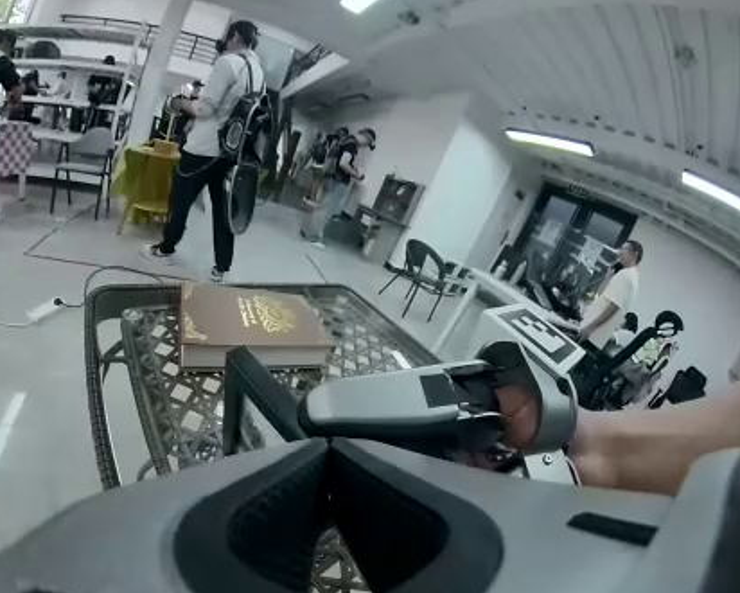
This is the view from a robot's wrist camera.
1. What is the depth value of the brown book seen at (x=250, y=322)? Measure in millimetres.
About 349 mm.
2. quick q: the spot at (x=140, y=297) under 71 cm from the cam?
Yes
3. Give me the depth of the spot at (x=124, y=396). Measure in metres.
About 0.224 m.
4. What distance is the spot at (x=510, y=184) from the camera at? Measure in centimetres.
Looks like 418.8 cm.
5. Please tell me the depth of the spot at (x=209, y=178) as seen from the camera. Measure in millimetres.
It's 1412 mm away.
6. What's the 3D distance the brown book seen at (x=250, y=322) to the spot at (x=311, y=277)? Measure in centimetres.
Straight line: 218.0 cm.
